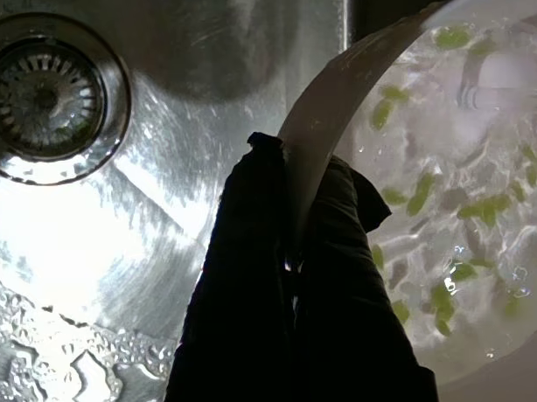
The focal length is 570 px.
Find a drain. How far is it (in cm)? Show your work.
Pixel: (40, 84)
Opposite edges: (41, 14), (41, 183)
Size in the image = 183 − 14 = 169 px
Real size ≈ 11.4 cm
Distance from the camera = focal length × real size / size in the image = 570 × 11.4 / 169 = 38.4 cm
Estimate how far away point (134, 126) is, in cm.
41.4
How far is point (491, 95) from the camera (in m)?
0.171
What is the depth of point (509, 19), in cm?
15.5
